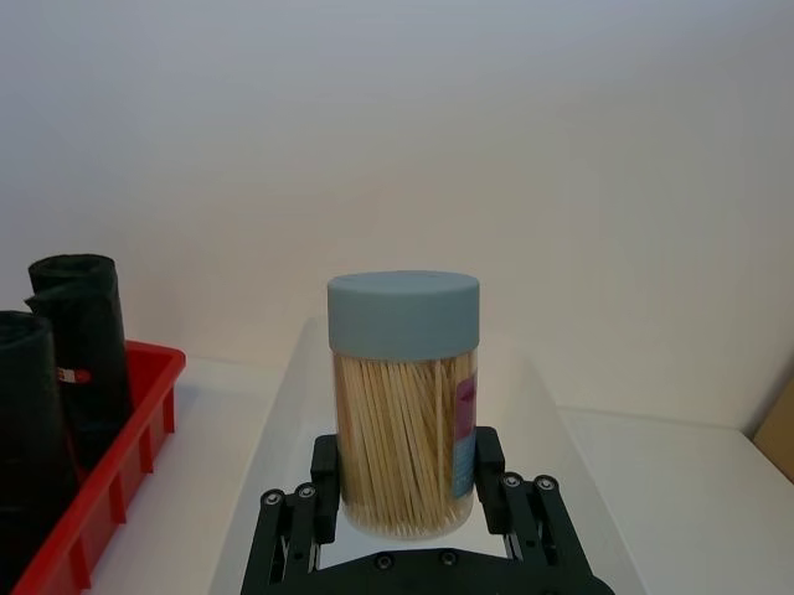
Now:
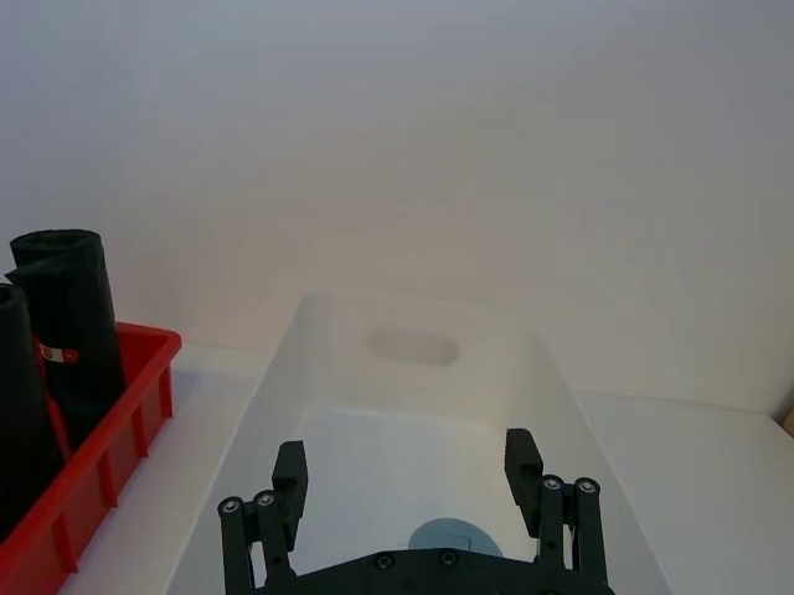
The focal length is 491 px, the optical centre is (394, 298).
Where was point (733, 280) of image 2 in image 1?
[713, 306]
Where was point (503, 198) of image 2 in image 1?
[498, 225]
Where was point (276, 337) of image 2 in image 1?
[274, 352]
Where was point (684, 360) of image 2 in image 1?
[665, 379]
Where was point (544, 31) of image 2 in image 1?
[541, 70]
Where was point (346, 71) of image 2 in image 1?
[351, 101]
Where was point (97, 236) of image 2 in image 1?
[111, 261]
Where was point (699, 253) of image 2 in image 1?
[681, 280]
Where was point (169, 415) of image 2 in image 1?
[171, 431]
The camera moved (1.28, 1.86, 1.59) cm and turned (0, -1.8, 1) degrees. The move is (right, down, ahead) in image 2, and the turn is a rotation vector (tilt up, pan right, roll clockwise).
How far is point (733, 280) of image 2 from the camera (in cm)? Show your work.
In image 1: (713, 306)
Lens distortion: small
Without the rotation = (713, 306) rotated by (0, 1.8, -1) degrees = (735, 300)
Disparity in y = 300 - 280 = 20 px
Pixels from centre = 300 - 298 = 2 px
Depth = (focal length * move down - pixels from centre * move ahead) / disparity = (491 * 1.86 - 2 * 1.59) / 20 = (913.26 - 3.18) / 20 = 910.08 / 20 = 45.5 cm
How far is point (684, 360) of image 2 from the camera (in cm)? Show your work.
In image 1: (665, 379)
Lens distortion: small
Without the rotation = (665, 379) rotated by (0, 1.8, -1) degrees = (687, 376)
Disparity in y = 376 - 360 = 16 px
Pixels from centre = 376 - 298 = 78 px
Depth = (focal length * move down - pixels from centre * move ahead) / disparity = (491 * 1.86 - 78 * 1.59) / 16 = (913.26 - 124.02) / 16 = 789.24 / 16 = 49.3 cm
